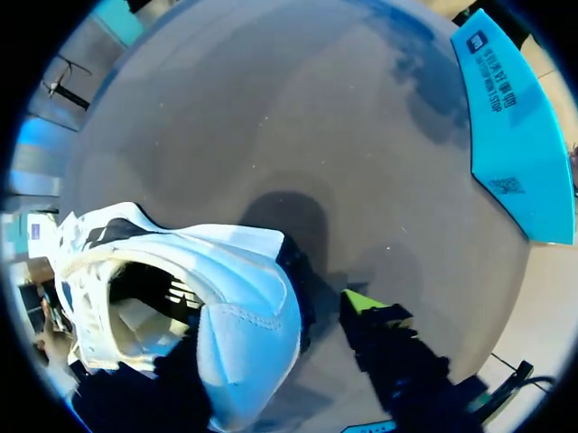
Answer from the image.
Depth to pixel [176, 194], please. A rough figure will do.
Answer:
About 14 centimeters.
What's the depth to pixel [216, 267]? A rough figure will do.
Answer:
About 7 centimeters.
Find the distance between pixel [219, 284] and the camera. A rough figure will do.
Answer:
About 7 centimeters.
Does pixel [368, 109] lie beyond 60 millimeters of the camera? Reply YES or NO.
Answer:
YES.
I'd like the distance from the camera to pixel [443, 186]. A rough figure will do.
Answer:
About 15 centimeters.
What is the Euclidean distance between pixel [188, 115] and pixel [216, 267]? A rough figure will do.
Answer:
About 16 centimeters.
